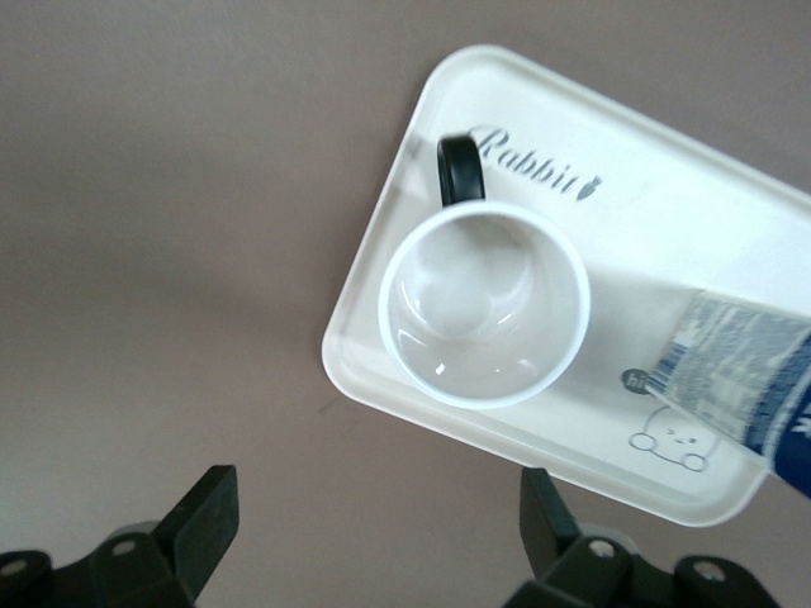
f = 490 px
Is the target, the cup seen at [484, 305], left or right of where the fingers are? right
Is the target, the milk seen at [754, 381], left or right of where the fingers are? right
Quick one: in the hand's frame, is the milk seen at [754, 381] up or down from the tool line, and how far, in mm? up: 23 millimeters
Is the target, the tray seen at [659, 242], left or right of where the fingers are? right
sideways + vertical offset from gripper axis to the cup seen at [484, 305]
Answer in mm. right: 57 millimeters, then up: 52 millimeters
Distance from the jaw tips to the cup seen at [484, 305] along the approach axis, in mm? 147 millimeters
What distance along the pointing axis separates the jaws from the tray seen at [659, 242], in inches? 5.6 inches
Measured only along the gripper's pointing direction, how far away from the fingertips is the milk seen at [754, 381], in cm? 6.6 centimeters
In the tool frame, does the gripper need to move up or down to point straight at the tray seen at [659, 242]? up
